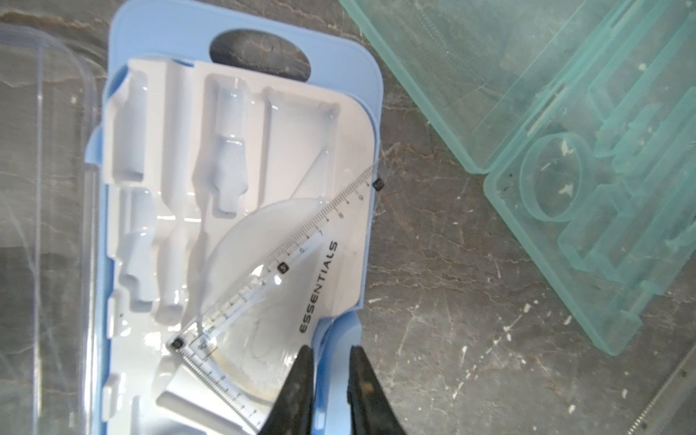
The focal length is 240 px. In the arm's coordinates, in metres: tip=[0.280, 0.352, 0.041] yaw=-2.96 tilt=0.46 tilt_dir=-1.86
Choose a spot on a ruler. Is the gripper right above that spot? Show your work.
Ruler: at (194, 343)
Where the gripper would land: (336, 357)
Gap right in the picture ~ -0.052 m
Gap up in the picture ~ 0.008 m
Picture right, in the arm's axes = (cos(yaw), sin(yaw)) = (cos(-2.96), sin(-2.96)) = (-0.984, -0.181)
Picture up, in the arm's axes = (-sin(yaw), cos(yaw)) = (0.181, -0.984)
Move = gap right * picture right + gap up * picture up = -0.052 * (-0.984, -0.181) + 0.008 * (0.181, -0.984) = (0.053, 0.002) m
Goal = tip + move = (0.280, 0.352) + (0.053, 0.002) = (0.333, 0.354) m
Distance to move = sqrt(0.053**2 + 0.002**2) = 0.053 m
Lined up (within 0.02 m)? 0.053 >= 0.02, so no
